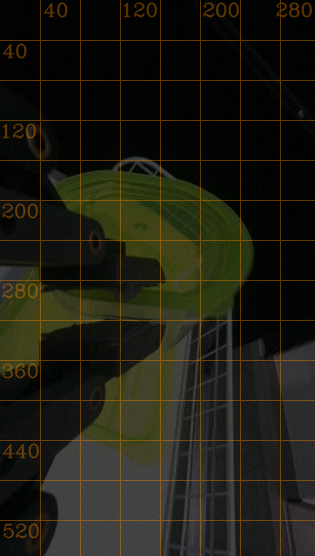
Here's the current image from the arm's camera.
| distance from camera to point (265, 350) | 1764 mm |
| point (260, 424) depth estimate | 1444 mm |
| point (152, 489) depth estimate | 185 mm |
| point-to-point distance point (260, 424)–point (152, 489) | 1494 mm |
